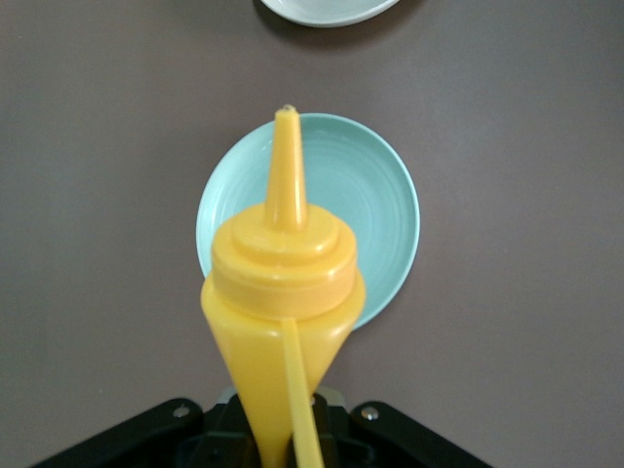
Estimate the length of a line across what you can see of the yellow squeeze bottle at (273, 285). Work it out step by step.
Actual span ≈ 3.9 cm
Edge pixels: (212, 270), (362, 308)
Span in the image = √((362 − 212)² + (308 − 270)²) = 155 px
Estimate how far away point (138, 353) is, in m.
0.37
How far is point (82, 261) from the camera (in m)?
0.41
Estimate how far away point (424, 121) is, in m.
0.34
